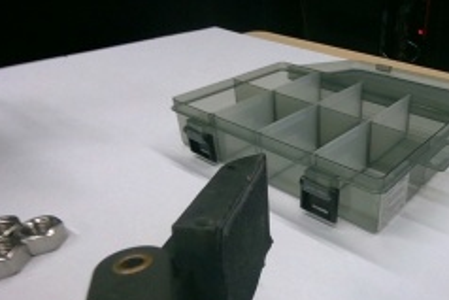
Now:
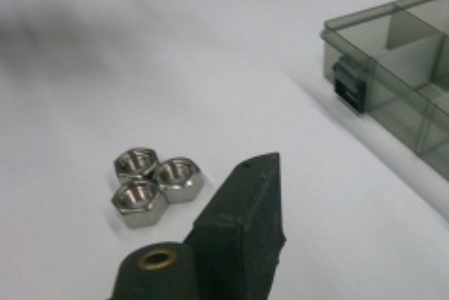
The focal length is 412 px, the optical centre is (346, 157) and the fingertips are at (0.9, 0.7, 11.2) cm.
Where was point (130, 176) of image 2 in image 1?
out of view
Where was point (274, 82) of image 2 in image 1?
[138, 154]
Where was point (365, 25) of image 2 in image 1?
[212, 97]
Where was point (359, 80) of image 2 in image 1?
[205, 133]
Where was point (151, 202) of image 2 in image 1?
[11, 253]
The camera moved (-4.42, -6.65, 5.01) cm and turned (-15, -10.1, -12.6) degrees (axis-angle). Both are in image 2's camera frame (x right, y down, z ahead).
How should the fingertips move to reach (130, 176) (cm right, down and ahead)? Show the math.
Match in image 1: out of view, so can't triangulate
Depth: about 20.3 cm
Right of the camera: about -10.8 cm
Down from the camera: about 0.9 cm
From the fingertips = (right, down, depth) - fingertips = (-10.8, 0.9, 20.3) - (0.9, 0.7, 11.2) = (-11.7, 0.2, 9.1) cm
If I closed now, would that point be between the fingertips? no
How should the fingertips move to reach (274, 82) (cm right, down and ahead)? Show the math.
Match in image 1: (138, 154)
Lens distortion: small
Corrected for the turn = (138, 154) rotated by (15, 10.1, 12.6) degrees = (232, 11)
Disparity in y = 11 - 82 = -71 px
Pixels from centre = 11 - 157 = -146 px
Depth = (focal length * move down - pixels from centre * move ahead) / disparity = (412 * (-6.65) - (-146) * 5.01) / (-71) = (-2739.8 - (-731.46)) / (-71) = -2008.34 / (-71) = 28.3 cm
Right of the camera = (x - centre x) * depth / focal length = (274 - 346) * 28.3 / 412 = -4.9 cm
Down from the camera = (y - centre y) * depth / focal length = (82 - 157) * 28.3 / 412 = -5.2 cm
From the fingertips = (right, down, depth) - fingertips = (-4.9, -5.2, 28.3) - (0.9, 0.7, 11.2) = (-5.8, -5.9, 17.1) cm
If I closed now, would that point be between the fingertips? no
